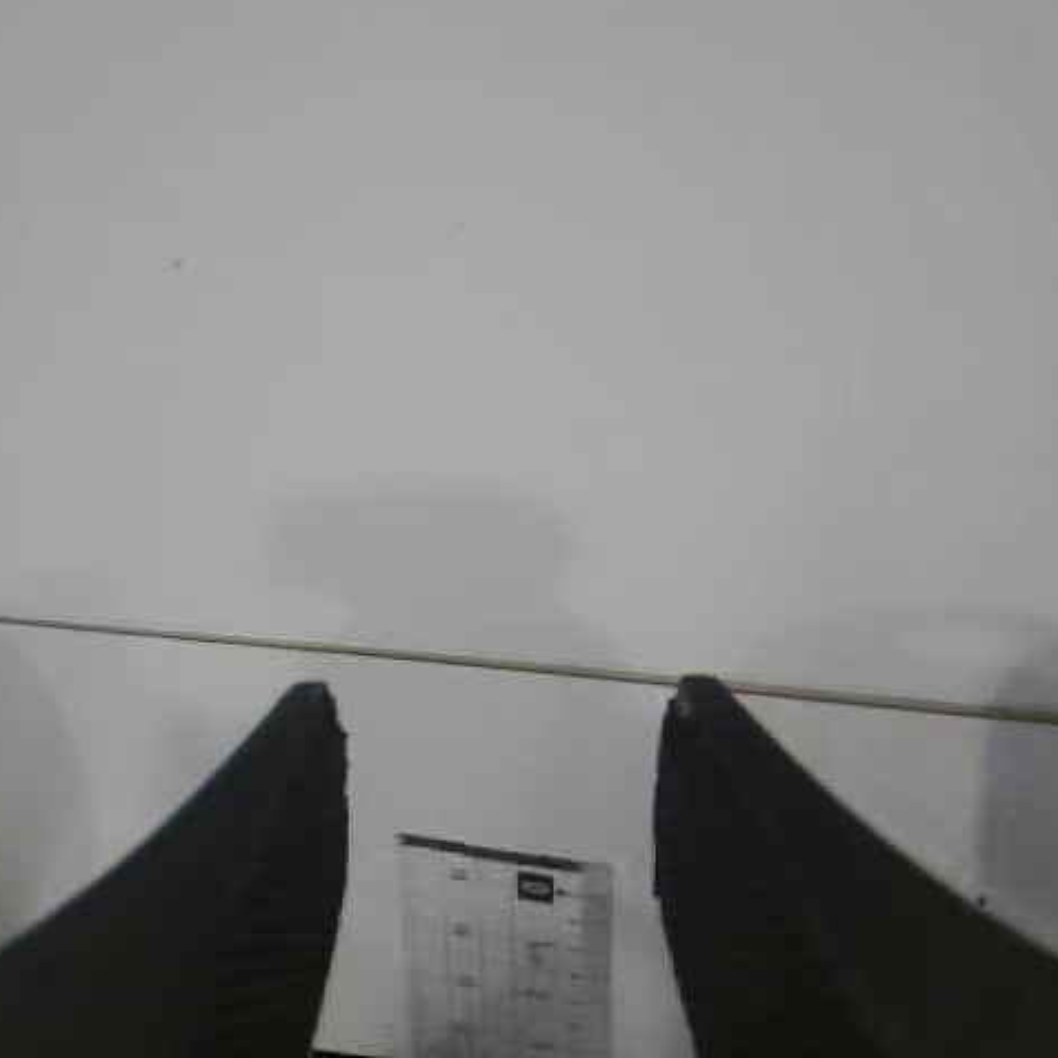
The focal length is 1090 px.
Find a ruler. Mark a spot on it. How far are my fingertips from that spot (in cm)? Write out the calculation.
Where the fingertips would meet: pixel (494, 711), depth ≈ 12.1 cm
Ruler: pixel (507, 925), depth ≈ 15.0 cm
Ahead = object depth - fingertip depth = 15.0 - 12.1 = 2.9 cm
Right of the fingertips ≈ 0.2 cm
Down from the fingertips ≈ 3.5 cm
Distance = √(ahead² + right² + down²) = √(2.9² + 0.2² + 3.5²) = 4.5 cm
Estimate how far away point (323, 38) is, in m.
0.54
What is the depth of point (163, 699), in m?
0.33
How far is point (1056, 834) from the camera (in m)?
0.28
